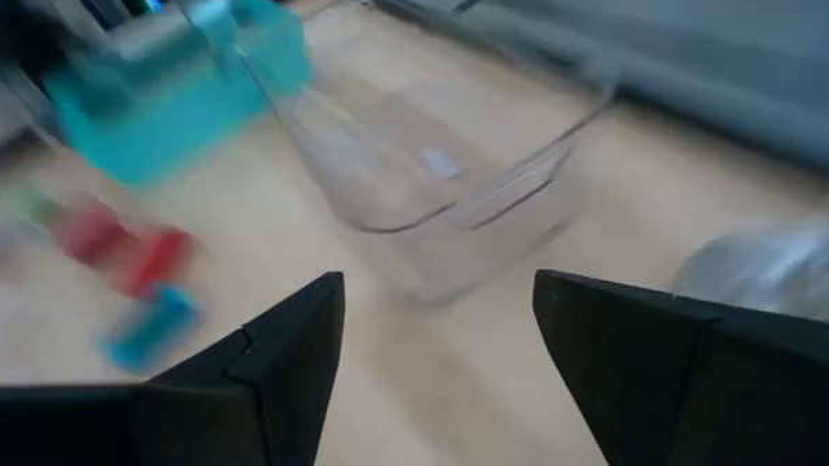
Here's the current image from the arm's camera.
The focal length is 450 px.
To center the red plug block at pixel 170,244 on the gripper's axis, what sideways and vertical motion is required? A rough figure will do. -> Left 0.21 metres, down 0.10 metres.
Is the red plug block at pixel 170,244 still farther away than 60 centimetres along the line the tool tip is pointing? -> No.
